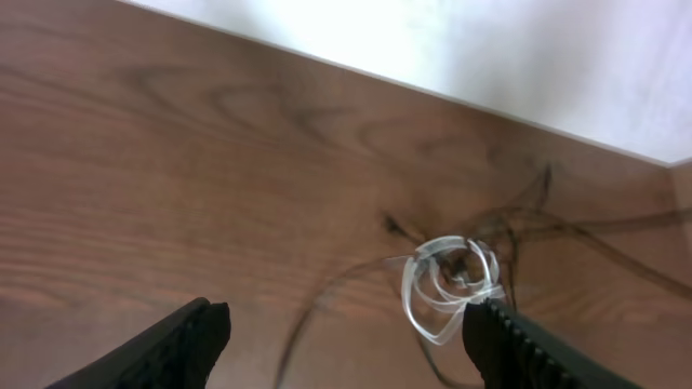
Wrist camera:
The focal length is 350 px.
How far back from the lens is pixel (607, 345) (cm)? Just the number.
58.8
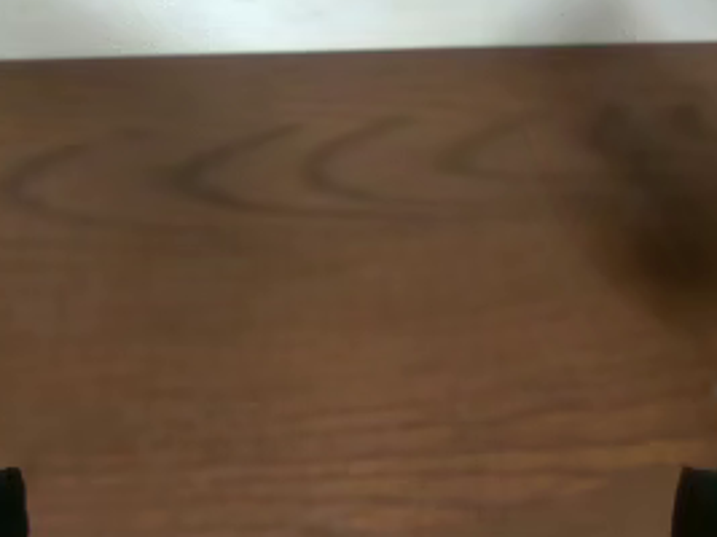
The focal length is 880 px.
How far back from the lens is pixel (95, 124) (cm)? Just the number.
59.4
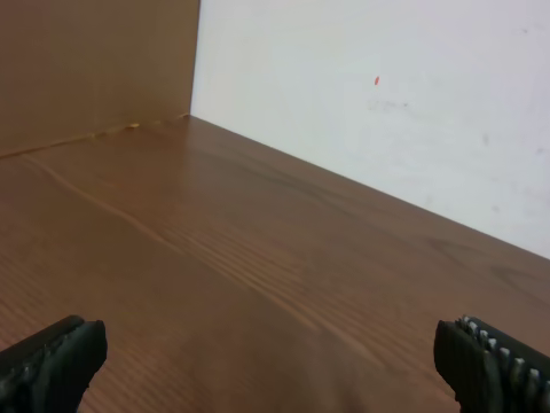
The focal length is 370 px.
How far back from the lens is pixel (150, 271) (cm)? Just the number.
36.1
